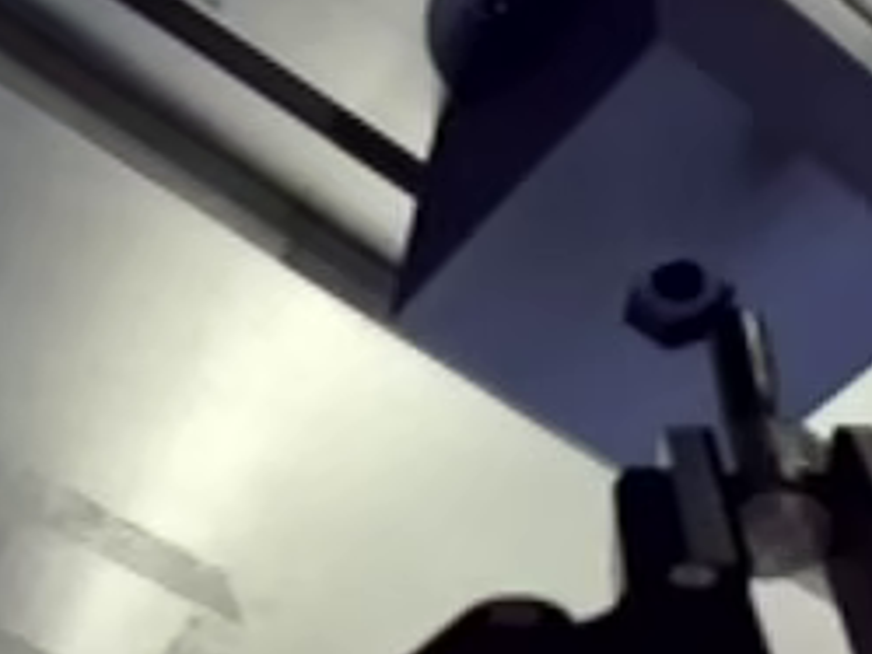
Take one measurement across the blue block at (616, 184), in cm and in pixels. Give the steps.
True size ~ 11.0 cm
Endpoints: (432, 29), (850, 381)
Size in the image = sqrt((850 - 432)**2 + (381 - 29)**2) = 546 px
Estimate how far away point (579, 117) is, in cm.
21.8
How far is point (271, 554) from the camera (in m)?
0.374
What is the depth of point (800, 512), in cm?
16.8
